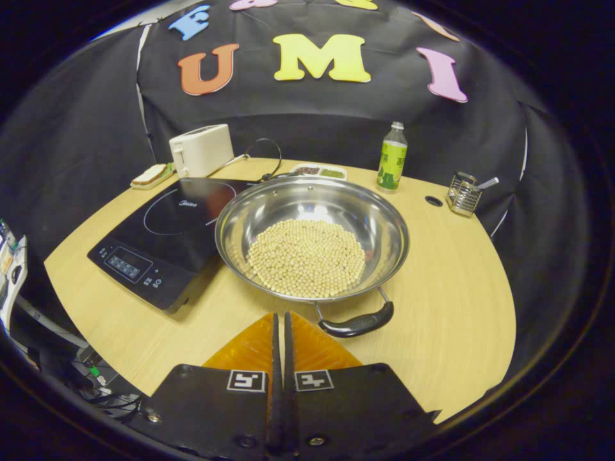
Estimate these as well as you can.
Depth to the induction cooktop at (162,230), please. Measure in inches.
Its depth is about 10.9in.
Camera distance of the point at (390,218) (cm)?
The point at (390,218) sits about 31.3cm away.
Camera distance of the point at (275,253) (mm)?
323mm.
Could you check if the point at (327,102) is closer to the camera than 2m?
Yes.
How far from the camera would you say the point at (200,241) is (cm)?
Looks like 27.1cm.
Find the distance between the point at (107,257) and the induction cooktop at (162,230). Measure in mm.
~117mm
